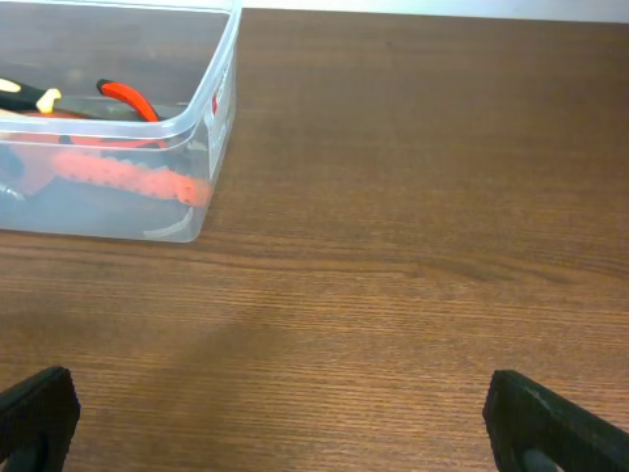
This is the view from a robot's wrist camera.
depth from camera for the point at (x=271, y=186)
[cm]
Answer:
32.0 cm
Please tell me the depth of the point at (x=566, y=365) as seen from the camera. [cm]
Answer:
24.4 cm
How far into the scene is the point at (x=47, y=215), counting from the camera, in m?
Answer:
0.255 m
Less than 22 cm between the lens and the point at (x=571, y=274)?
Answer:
No
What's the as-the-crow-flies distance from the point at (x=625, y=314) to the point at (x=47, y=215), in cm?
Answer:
36.1 cm
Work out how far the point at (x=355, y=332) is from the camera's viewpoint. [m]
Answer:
0.245 m
